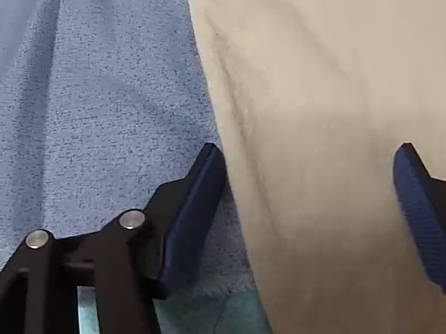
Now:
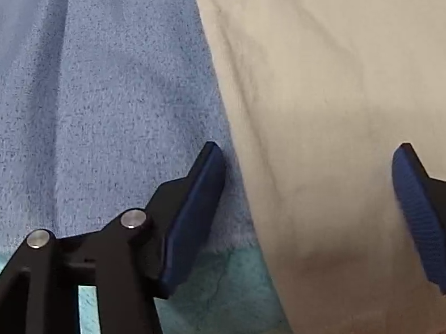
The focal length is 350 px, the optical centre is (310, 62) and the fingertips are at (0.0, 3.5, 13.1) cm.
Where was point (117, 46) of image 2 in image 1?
[108, 70]
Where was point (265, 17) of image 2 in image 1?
[264, 38]
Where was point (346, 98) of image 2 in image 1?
[350, 123]
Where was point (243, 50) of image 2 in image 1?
[242, 78]
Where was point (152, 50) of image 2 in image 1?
[144, 74]
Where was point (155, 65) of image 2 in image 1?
[147, 92]
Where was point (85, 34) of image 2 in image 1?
[75, 56]
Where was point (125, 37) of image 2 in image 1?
[116, 60]
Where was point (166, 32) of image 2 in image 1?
[159, 54]
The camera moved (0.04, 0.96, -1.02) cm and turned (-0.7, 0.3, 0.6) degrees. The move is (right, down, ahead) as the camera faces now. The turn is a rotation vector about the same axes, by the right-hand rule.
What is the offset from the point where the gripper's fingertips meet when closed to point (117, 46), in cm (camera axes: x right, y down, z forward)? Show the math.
In image 1: (108, 70)
Lens distortion: too large to triangulate
Depth by eye ≈ 14.0 cm
Right of the camera ≈ -8.7 cm
Down from the camera ≈ -0.7 cm
Offset = (right, down, depth) − fingertips = (-8.7, -0.7, 14.0) − (0.0, 3.5, 13.1) = (-8.7, -4.2, 0.9) cm
Is that point where the fingertips would close? no
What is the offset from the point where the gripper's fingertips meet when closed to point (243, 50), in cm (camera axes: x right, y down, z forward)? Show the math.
In image 1: (242, 78)
Lens distortion: small
Without the rotation = (242, 78) rotated by (0.7, -0.3, -0.6) degrees = (240, 74)
Shift in y = 74 − 50 = 24 px
Pixels from centre = 74 − 62 = 12 px
Depth = (focal length × move down − pixels from centre × move ahead) / shift = (350 × 0.96 − 12 × (-1.02)) / 24 = (336 − (-12.24)) / 24 = 348.24 / 24 = 14.5 cm
Right of the camera = (x − centre x) × depth / focal length = (243 − 310) × 14.5 / 350 = -2.8 cm
Down from the camera = (y − centre y) × depth / focal length = (50 − 62) × 14.5 / 350 = -0.5 cm
Offset = (right, down, depth) − fingertips = (-2.8, -0.5, 14.5) − (0.0, 3.5, 13.1) = (-2.8, -4.0, 1.4) cm
Is that point where the fingertips would close? no
